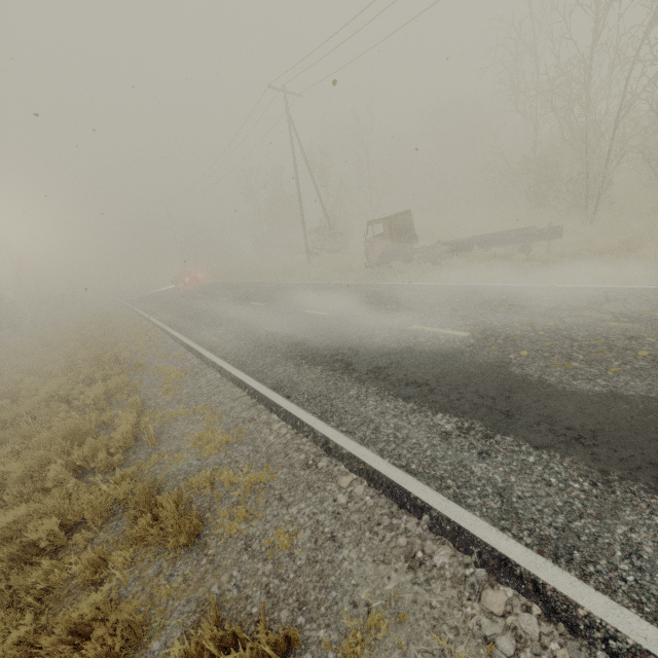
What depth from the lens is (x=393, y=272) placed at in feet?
50.1

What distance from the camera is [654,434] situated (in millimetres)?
3529

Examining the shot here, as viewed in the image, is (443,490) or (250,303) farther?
(250,303)

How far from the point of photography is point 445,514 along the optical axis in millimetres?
3412

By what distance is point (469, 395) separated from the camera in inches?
196

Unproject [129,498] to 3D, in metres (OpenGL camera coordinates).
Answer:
(-2.78, -2.35, -4.58)

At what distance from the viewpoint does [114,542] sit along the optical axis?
14.3ft

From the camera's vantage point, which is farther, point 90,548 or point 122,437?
point 122,437

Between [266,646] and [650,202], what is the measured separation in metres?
20.5

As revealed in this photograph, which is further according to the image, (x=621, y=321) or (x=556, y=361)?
(x=621, y=321)

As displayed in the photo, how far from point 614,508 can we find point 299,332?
25.7ft

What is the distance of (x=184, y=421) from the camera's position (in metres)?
7.07

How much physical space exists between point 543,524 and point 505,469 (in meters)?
0.67

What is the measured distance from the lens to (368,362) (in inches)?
271

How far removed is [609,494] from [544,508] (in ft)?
1.97

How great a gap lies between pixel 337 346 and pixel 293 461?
353cm

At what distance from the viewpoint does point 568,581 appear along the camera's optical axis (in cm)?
261

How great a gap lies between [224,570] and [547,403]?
14.6ft

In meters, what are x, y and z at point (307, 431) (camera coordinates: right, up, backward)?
(-0.35, -1.69, -5.44)

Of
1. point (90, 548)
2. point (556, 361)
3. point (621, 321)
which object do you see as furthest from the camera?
point (621, 321)

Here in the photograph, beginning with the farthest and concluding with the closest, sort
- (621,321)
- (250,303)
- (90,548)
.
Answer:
1. (250,303)
2. (621,321)
3. (90,548)

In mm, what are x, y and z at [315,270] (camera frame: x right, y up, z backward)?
(-874, 3658, -20719)

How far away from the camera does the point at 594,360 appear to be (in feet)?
16.2
